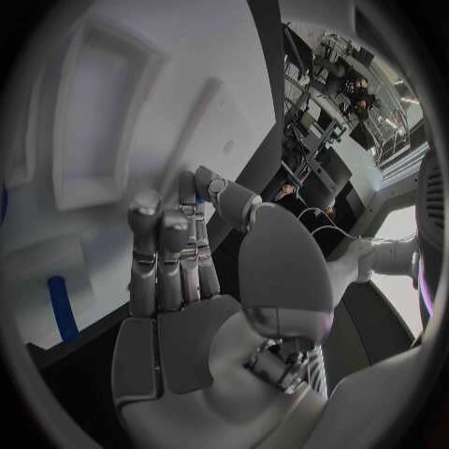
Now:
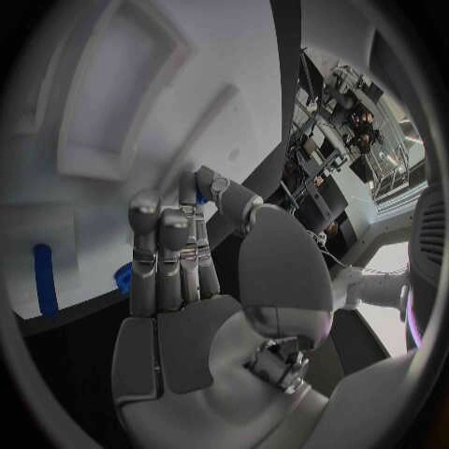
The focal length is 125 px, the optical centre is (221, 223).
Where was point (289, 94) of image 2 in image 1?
[277, 76]
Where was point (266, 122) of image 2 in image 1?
[257, 107]
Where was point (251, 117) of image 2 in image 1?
[240, 106]
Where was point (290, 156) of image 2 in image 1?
[288, 135]
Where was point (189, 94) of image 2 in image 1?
[172, 98]
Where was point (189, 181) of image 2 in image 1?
[188, 181]
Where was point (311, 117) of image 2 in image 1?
[304, 91]
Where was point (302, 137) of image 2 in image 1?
[298, 113]
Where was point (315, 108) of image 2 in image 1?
[307, 81]
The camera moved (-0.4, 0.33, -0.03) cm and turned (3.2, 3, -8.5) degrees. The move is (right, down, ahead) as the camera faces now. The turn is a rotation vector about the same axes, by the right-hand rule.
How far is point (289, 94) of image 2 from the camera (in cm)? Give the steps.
In image 1: (277, 76)
Lens distortion: too large to triangulate
Estimated depth ≈ 11.6 cm
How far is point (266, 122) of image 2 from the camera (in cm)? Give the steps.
In image 1: (257, 107)
Lens distortion: too large to triangulate
Estimated depth ≈ 13.1 cm
